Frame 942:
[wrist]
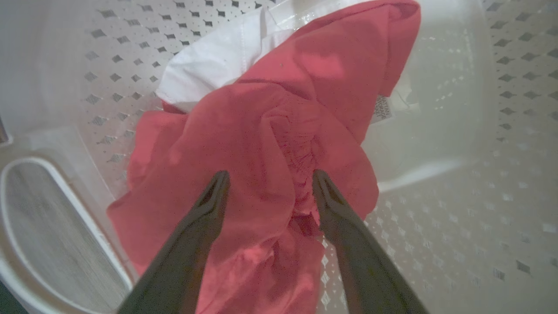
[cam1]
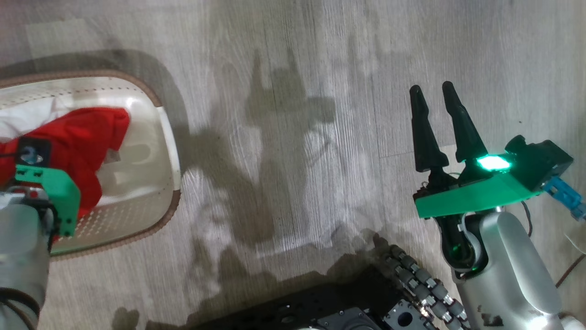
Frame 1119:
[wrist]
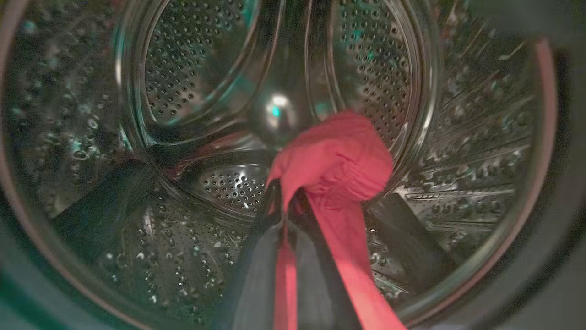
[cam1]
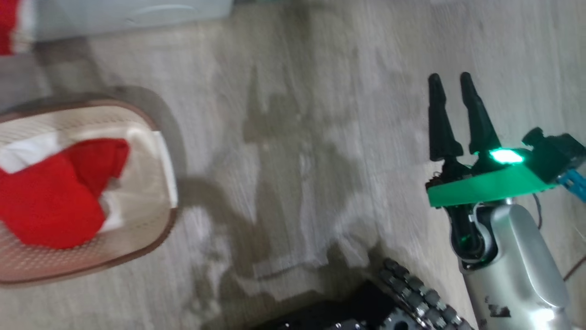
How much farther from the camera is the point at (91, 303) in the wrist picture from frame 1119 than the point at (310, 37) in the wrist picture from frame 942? 2.7 centimetres.
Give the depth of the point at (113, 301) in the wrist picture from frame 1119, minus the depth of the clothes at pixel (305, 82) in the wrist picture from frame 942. 4.6 centimetres.
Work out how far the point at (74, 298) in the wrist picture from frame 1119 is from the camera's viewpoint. About 14.9 centimetres.
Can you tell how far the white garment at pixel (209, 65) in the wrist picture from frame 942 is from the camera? About 16.3 centimetres.
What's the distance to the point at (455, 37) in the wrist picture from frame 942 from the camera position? About 14.2 centimetres.
